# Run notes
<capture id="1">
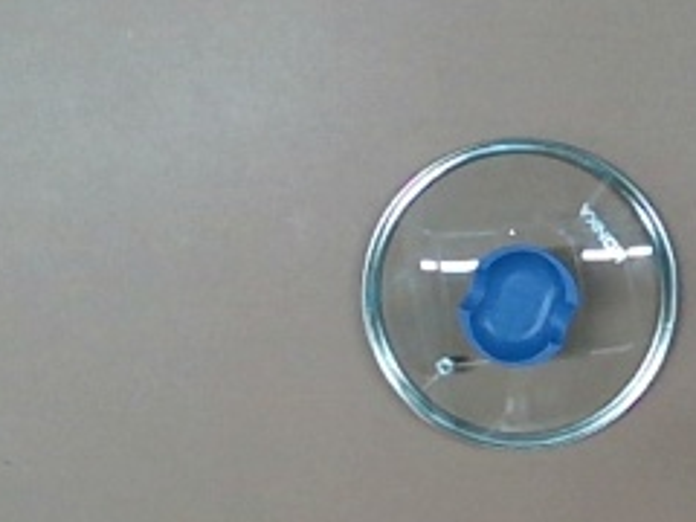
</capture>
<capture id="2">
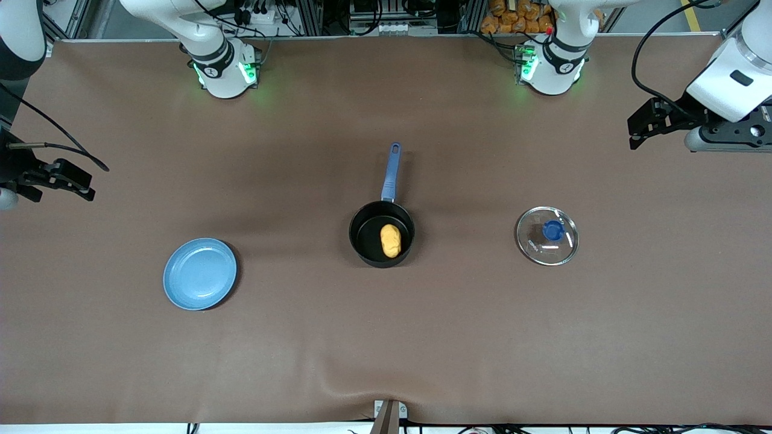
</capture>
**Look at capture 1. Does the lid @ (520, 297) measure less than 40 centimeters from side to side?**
Yes.

